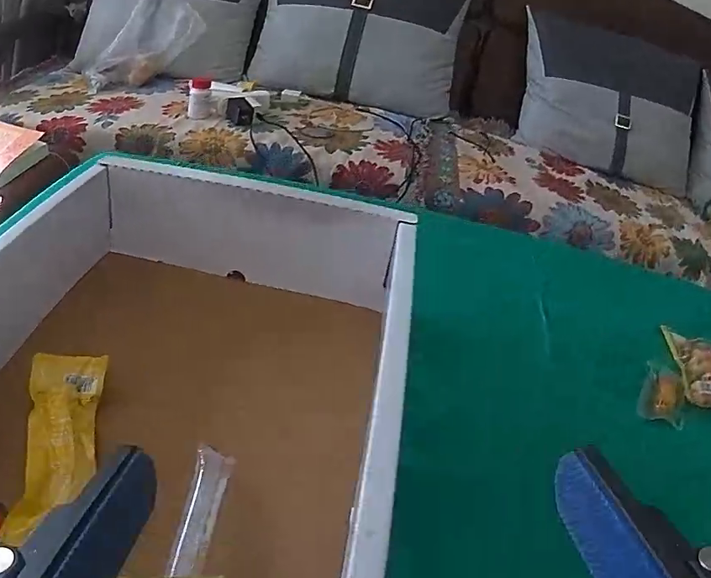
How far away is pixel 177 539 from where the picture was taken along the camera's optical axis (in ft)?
0.90

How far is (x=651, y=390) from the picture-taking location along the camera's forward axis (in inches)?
18.00

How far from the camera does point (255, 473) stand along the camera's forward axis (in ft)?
1.08

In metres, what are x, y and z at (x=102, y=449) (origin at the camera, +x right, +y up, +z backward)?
(-0.173, -0.109, -0.312)

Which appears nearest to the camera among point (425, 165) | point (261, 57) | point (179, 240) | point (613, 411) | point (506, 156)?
point (613, 411)

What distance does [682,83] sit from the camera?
4.092 feet

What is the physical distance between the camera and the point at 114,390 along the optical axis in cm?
35.8

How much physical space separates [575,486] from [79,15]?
1.87m

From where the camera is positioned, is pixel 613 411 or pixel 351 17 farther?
pixel 351 17

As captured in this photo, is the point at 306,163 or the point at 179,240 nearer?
the point at 179,240

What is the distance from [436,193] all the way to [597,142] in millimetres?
628

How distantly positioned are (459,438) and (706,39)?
1639 millimetres

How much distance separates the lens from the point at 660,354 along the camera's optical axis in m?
0.53

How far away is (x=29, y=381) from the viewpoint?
1.129 feet

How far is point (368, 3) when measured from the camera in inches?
48.34

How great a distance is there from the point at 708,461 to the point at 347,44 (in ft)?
4.05

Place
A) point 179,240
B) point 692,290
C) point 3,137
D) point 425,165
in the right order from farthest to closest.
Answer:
point 425,165 → point 3,137 → point 692,290 → point 179,240

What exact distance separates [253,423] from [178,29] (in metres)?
1.25

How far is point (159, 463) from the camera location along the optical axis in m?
0.32

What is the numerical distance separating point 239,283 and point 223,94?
78.1cm

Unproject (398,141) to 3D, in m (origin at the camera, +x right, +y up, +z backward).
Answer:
(0.099, 0.336, -1.148)

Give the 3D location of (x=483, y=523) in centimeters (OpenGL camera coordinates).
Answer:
(8.9, -16.2, -32.5)

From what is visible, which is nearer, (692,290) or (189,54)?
(692,290)
